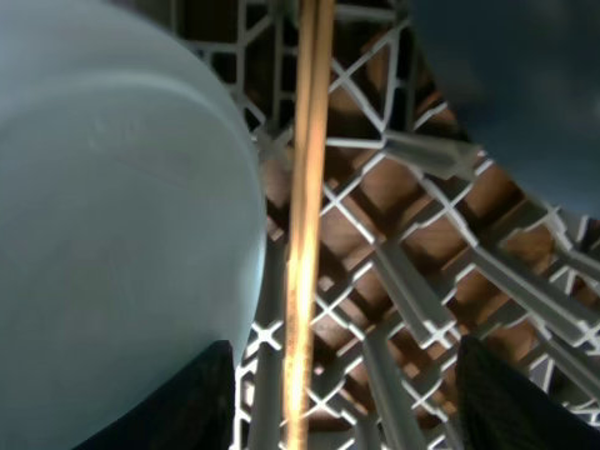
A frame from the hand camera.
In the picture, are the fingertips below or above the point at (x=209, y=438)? above
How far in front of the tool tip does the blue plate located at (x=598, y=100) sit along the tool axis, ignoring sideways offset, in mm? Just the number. 36
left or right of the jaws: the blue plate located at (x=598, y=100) right
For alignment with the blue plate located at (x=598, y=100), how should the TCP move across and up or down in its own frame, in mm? right 65 and up 57
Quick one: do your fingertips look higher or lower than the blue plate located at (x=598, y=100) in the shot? lower
